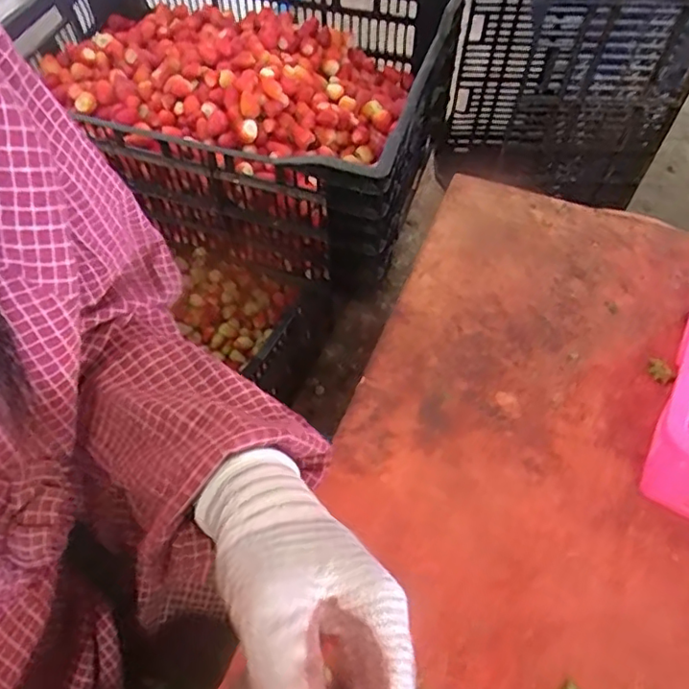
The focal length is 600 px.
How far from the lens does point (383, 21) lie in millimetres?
854

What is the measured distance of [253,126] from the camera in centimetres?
70.1

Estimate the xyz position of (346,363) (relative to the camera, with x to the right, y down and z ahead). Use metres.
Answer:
(0.004, 0.031, 1.008)

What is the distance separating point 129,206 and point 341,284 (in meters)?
0.424

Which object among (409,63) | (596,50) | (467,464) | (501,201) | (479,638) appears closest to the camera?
(479,638)

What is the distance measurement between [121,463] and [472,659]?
0.711ft

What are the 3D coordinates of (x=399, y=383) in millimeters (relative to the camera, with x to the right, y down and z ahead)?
(39, 27, 428)

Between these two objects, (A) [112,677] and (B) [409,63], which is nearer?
(A) [112,677]

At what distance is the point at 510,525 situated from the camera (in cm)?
37.4

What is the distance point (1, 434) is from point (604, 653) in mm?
327

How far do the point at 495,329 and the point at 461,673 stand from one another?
23.3 centimetres

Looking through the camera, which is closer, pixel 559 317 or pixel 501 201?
pixel 559 317

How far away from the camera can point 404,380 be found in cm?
42.9

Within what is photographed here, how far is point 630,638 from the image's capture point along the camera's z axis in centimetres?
33.7

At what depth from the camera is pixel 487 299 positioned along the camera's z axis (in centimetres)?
47.5

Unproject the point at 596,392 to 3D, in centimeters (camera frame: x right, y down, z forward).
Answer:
(17.9, 3.3, 43.0)

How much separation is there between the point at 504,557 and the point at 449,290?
0.207 m

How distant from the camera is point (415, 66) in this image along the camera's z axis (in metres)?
0.870

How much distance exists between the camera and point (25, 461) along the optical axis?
280mm

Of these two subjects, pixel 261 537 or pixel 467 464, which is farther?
pixel 467 464

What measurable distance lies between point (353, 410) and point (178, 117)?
1.641 feet

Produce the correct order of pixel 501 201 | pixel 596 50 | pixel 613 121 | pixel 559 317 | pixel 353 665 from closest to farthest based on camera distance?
1. pixel 353 665
2. pixel 559 317
3. pixel 501 201
4. pixel 596 50
5. pixel 613 121

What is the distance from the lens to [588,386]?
0.432 metres
